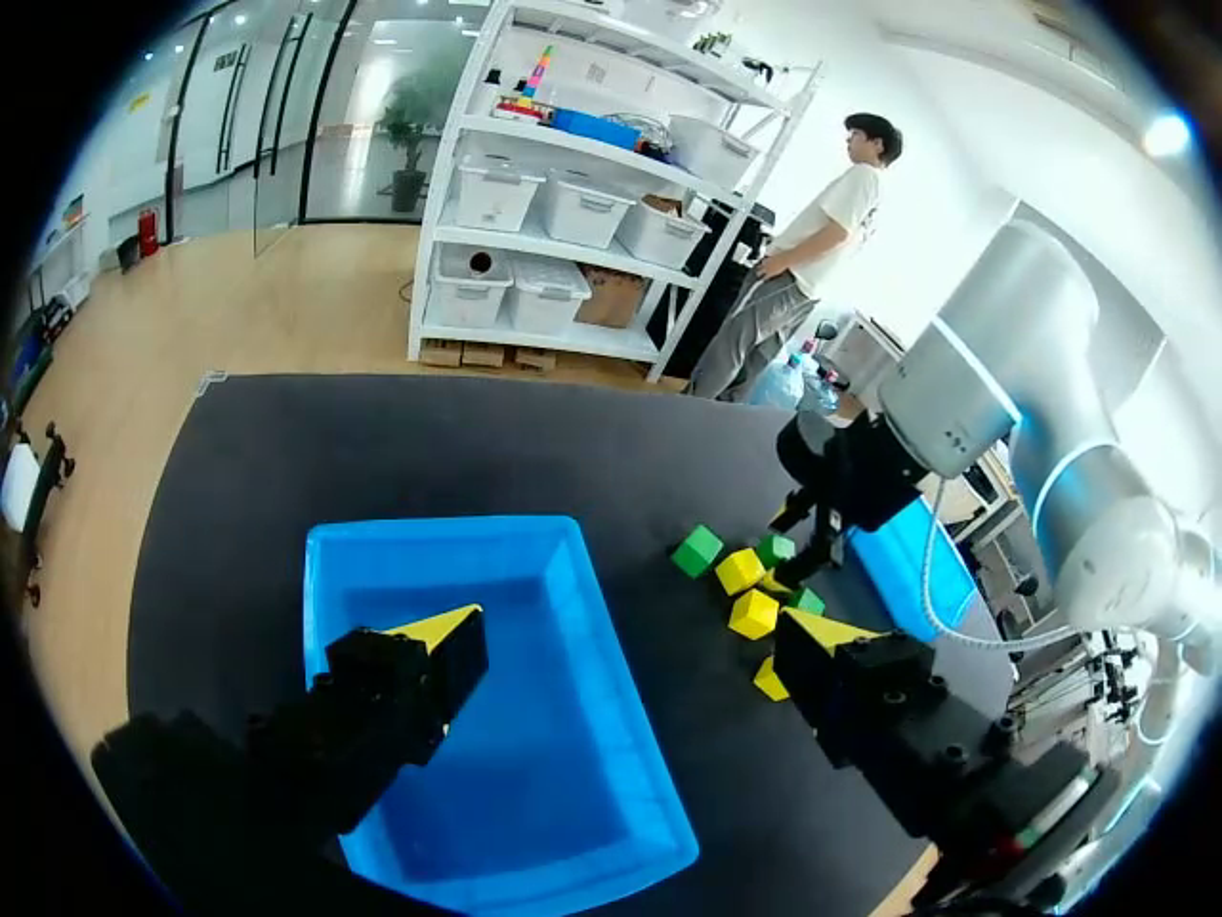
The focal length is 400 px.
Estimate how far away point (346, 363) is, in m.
1.226
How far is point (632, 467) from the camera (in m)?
0.411
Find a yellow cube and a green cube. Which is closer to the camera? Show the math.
Yellow cube: pixel (753, 619), depth ~ 30.8 cm
Green cube: pixel (701, 545), depth ~ 34.1 cm
Compare the depths: 30.8 < 34.1
Closer: yellow cube
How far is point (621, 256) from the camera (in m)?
1.345
